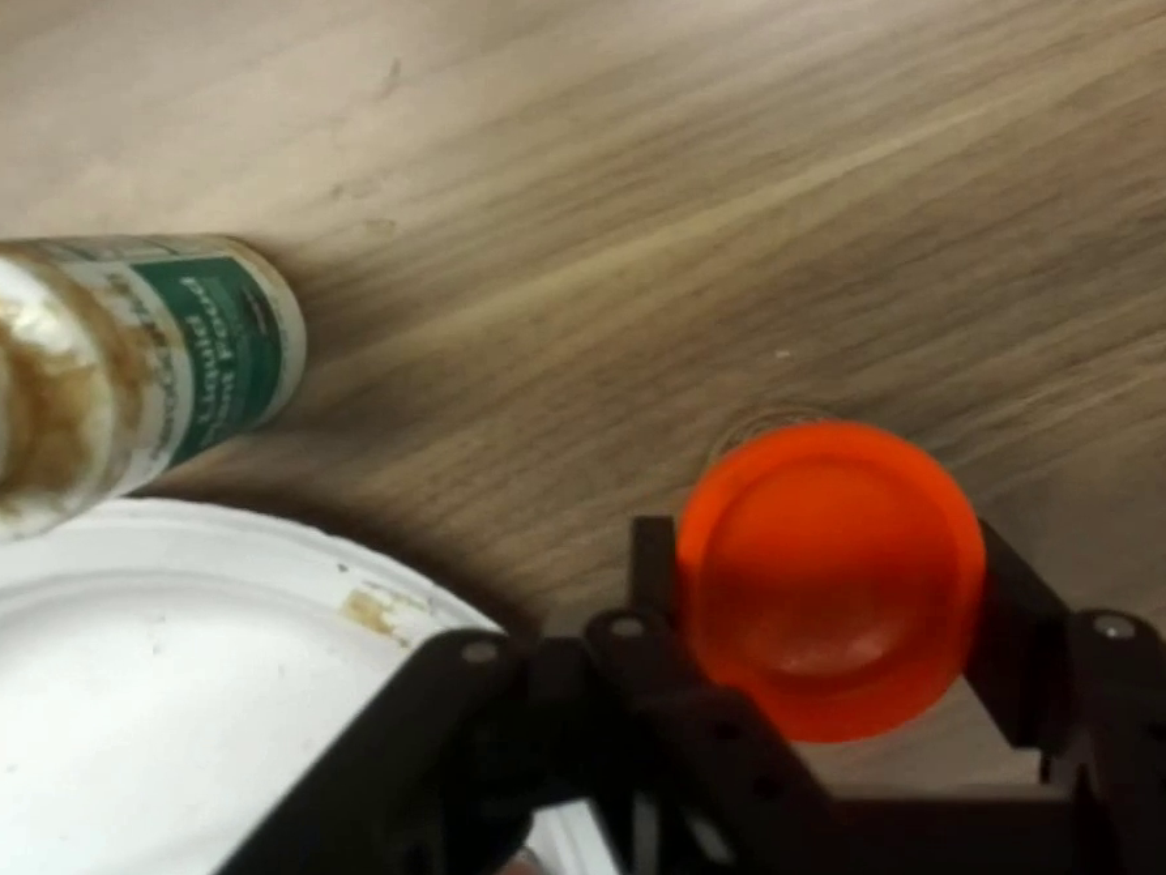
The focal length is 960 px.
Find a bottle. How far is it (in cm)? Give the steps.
Position in the image: (26, 368)
Edge pixels: (45, 239), (54, 526)
Size in the image = √((54 - 45)² + (526 - 239)²) = 287 px
Physical size ≈ 4.1 cm
Depth = focal length × physical size / size in the image = 960 × 4.1 / 287 = 13.7 cm
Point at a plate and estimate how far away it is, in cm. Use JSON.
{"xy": [78, 688], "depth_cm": 22.3}
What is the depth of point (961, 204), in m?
0.192
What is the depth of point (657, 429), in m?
0.205
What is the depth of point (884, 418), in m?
0.203
